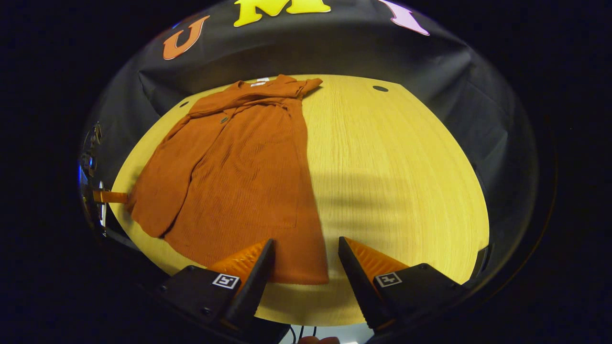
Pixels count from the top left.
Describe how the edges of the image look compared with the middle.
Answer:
Dark and curved, like a fisheye view
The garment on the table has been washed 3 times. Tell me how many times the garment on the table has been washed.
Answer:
The garment has been washed 3 times.
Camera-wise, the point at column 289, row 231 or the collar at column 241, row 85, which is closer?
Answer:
point at column 289, row 231
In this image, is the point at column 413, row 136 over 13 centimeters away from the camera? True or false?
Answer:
true
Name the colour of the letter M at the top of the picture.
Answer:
Yellow
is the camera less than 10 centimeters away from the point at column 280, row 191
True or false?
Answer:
false
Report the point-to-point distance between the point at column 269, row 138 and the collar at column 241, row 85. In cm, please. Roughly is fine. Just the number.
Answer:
41
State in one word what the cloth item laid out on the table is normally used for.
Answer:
Wearing
